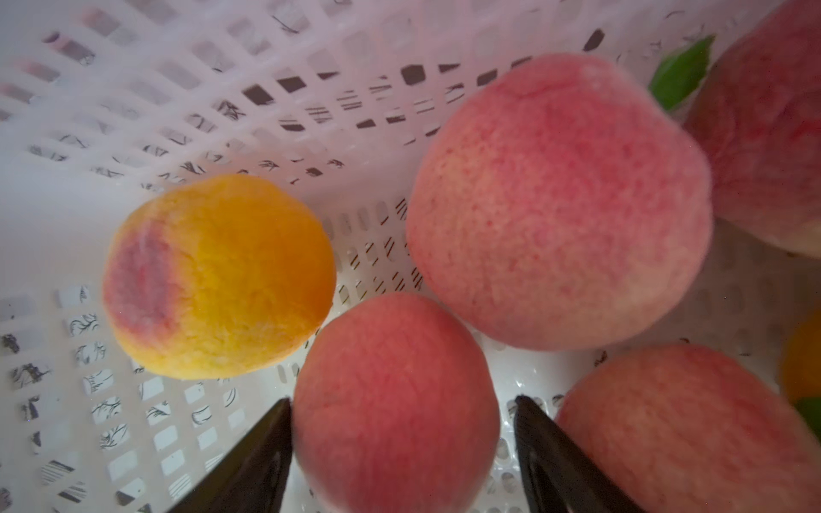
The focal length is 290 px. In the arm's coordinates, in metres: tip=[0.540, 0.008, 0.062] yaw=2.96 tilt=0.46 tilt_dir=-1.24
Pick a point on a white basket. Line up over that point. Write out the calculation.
White basket: pixel (124, 116)
Where the gripper would land: (405, 416)
Gap right in the picture ~ -0.075 m
Gap up in the picture ~ 0.087 m
Picture right, in the arm's axes = (cos(yaw), sin(yaw)) = (cos(2.96), sin(2.96)) = (-0.984, 0.181)
Picture up, in the arm's axes = (-sin(yaw), cos(yaw)) = (-0.181, -0.984)
Move = gap right * picture right + gap up * picture up = -0.075 * (-0.984, 0.181) + 0.087 * (-0.181, -0.984) = (0.058, -0.099) m
Target = tip + move = (0.540, 0.008) + (0.058, -0.099) = (0.598, -0.091) m
Length of the move = sqrt(0.058**2 + (-0.099)**2) = 0.115 m
Lined up before moving (within 0.02 m)? 0.115 >= 0.02, so no
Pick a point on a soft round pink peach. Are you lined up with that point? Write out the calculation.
Soft round pink peach: pixel (680, 424)
Where the gripper would land: (405, 416)
Gap right in the picture ~ 0.069 m
Gap up in the picture ~ 0.016 m (measured parallel to the ground, though from here the point appears below the landing spot)
Picture right, in the arm's axes = (cos(yaw), sin(yaw)) = (cos(2.96), sin(2.96)) = (-0.984, 0.181)
Picture up, in the arm's axes = (-sin(yaw), cos(yaw)) = (-0.181, -0.984)
Move = gap right * picture right + gap up * picture up = 0.069 * (-0.984, 0.181) + 0.016 * (-0.181, -0.984) = (-0.071, -0.003) m
Target = tip + move = (0.540, 0.008) + (-0.071, -0.003) = (0.469, 0.005) m
Length of the move = sqrt((-0.071)**2 + (-0.003)**2) = 0.071 m
Lined up (within 0.02 m)? 0.071 >= 0.02, so no
